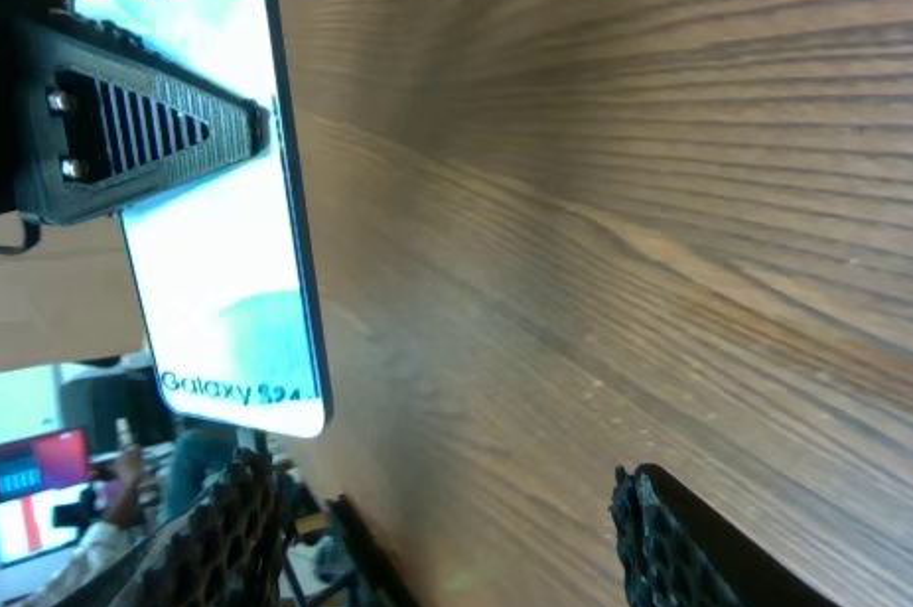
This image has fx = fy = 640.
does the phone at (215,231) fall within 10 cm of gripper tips nope
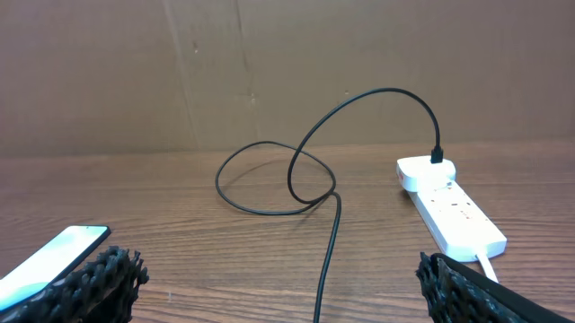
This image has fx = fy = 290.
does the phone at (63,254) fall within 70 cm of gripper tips yep
